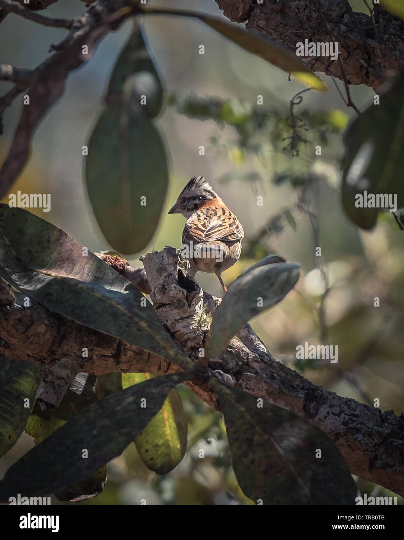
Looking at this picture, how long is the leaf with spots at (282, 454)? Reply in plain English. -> I'd guess 5.7 inches.
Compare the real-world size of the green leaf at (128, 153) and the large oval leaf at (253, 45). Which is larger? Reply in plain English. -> Looks like the green leaf.
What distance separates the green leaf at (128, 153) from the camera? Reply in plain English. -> The depth is 20.7 inches.
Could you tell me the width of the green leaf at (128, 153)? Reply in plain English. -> roughly 2.1 inches
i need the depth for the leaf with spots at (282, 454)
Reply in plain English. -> Approximately 24.0 inches.
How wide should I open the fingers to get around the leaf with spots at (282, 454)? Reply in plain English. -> Maybe 2.9 inches.
